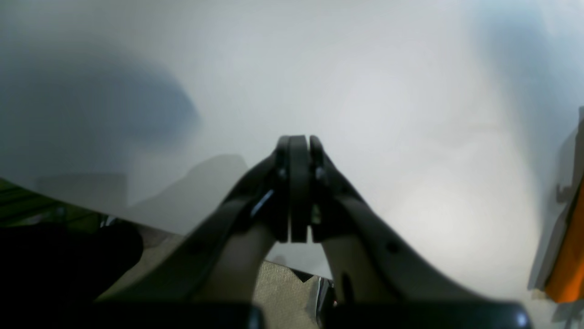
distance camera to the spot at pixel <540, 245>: 19.9 cm
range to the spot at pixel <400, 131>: 18.4 cm
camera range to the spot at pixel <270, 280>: 96.4 cm
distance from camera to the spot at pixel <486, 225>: 19.5 cm
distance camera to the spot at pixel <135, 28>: 16.1 cm
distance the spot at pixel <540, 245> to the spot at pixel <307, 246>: 19.2 cm
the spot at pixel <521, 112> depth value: 19.2 cm
